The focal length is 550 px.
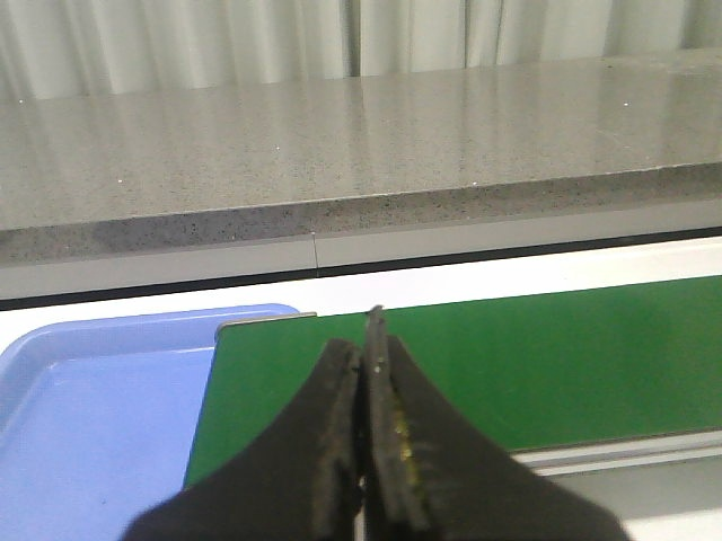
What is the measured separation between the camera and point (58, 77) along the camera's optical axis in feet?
3.541

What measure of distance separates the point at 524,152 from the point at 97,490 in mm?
549

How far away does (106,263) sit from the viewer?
1.924 ft

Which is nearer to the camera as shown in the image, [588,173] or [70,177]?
[588,173]

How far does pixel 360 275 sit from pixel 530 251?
0.646 ft

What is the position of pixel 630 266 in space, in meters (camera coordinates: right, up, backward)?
(0.285, -0.022, -0.592)

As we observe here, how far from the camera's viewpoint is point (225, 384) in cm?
37.4

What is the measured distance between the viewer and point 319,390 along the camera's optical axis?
3.66 inches

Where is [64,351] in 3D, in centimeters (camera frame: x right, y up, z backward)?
(-26.7, -9.5, -50.1)

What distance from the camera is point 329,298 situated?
1.921ft

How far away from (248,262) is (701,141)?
0.534m

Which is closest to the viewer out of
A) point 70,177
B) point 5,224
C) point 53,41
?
point 5,224

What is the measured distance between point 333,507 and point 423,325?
1.165ft

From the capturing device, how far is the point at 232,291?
1.996ft

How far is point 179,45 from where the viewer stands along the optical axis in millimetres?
1067

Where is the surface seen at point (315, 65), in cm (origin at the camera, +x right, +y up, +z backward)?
(-9.4, 36.1, -111.4)

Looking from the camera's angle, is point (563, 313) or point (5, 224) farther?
point (5, 224)

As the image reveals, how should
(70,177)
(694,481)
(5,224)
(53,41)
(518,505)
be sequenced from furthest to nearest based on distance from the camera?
(53,41) → (70,177) → (5,224) → (694,481) → (518,505)

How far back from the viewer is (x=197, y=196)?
1.989 feet

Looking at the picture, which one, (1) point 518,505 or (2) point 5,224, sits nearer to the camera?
(1) point 518,505

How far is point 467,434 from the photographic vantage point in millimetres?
78

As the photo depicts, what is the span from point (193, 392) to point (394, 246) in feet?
0.866

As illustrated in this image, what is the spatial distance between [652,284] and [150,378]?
42.1cm
